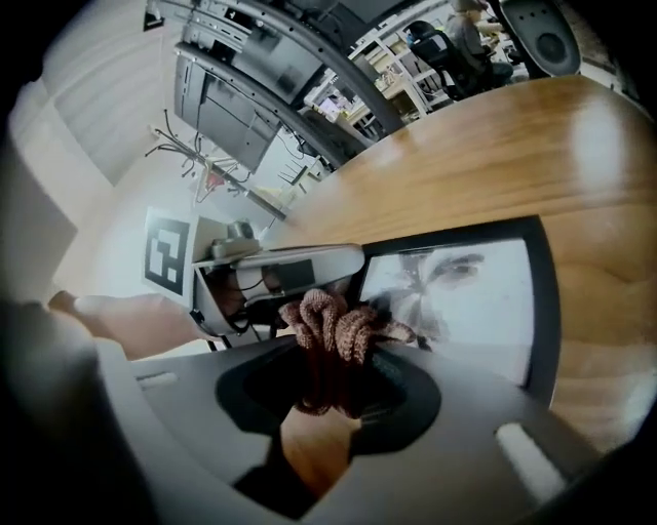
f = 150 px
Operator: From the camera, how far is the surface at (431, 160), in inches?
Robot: About 6.5 in
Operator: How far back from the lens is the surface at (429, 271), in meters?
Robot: About 0.103 m
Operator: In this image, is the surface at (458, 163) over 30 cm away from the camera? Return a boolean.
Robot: False
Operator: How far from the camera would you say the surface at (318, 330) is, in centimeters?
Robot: About 8.5 cm
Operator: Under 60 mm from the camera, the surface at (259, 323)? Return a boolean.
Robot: False
